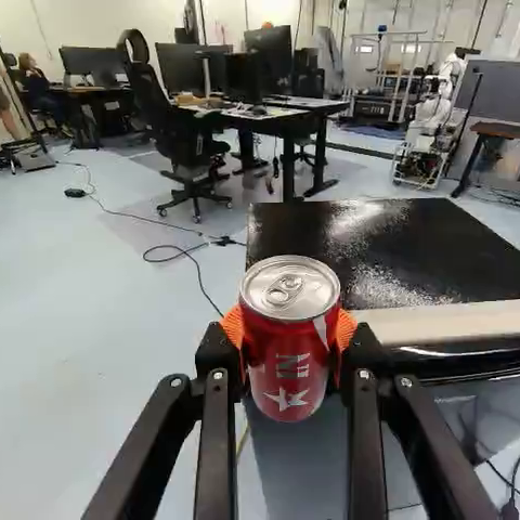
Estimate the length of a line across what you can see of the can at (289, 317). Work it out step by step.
True size ≈ 12.3 cm
Opposite edges: (289, 256), (289, 421)
Apparent size = 421 - 256 = 165 px
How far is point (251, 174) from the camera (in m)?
3.20
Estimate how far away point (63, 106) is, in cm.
411.0
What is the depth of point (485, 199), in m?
2.73
